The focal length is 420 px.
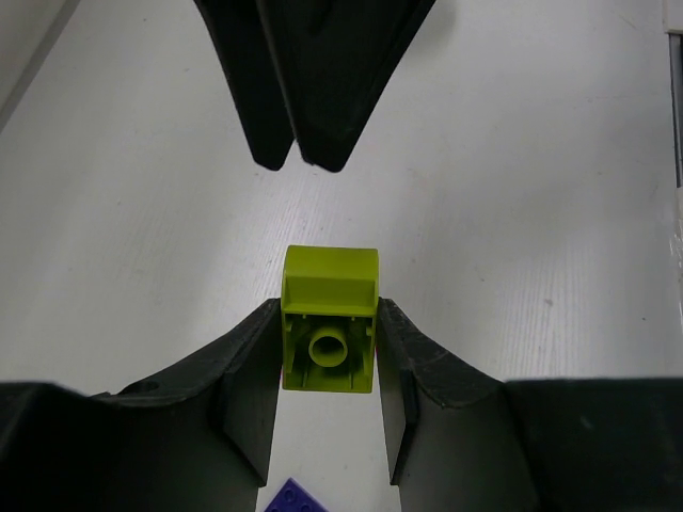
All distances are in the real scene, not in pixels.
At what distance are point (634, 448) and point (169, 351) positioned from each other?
377 mm

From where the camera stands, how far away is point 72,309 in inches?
14.73

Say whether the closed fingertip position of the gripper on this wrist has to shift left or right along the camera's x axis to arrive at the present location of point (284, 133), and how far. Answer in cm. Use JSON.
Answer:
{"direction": "left", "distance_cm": 2.1}

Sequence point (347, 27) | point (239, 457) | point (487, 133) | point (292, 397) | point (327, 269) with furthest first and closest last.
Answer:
point (487, 133)
point (292, 397)
point (327, 269)
point (347, 27)
point (239, 457)

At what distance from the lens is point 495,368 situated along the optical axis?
34.8 cm

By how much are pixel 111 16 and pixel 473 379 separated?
0.61 meters

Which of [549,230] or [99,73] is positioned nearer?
[549,230]

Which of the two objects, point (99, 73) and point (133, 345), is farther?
point (99, 73)

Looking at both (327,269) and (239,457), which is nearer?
(239,457)

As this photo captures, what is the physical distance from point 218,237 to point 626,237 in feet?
1.26

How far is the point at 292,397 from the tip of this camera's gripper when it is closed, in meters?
0.22

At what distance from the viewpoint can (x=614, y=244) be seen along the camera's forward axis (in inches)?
15.12

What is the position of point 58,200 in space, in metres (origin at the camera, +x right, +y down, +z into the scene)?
(-0.287, -0.062, 0.413)

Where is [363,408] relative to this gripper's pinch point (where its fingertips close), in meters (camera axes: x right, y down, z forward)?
(0.021, 0.103, 0.191)

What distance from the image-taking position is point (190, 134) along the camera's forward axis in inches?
17.17

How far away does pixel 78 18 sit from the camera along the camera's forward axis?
49.9 centimetres

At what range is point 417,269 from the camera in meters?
0.38

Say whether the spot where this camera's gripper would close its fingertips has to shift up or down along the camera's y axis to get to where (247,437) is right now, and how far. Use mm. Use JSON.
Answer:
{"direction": "down", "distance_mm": 22}

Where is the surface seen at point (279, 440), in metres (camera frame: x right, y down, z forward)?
(-0.053, 0.143, 0.333)

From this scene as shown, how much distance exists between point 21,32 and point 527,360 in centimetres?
64.2

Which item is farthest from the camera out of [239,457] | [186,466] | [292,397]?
[292,397]

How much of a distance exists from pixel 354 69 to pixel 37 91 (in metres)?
0.51

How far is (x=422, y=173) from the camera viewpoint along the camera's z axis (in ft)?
1.36

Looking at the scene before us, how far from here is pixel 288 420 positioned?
338 mm

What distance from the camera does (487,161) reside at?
16.44 inches

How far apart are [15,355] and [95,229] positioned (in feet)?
0.42

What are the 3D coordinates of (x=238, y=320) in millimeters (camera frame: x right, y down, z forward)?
(-93, 52, 367)
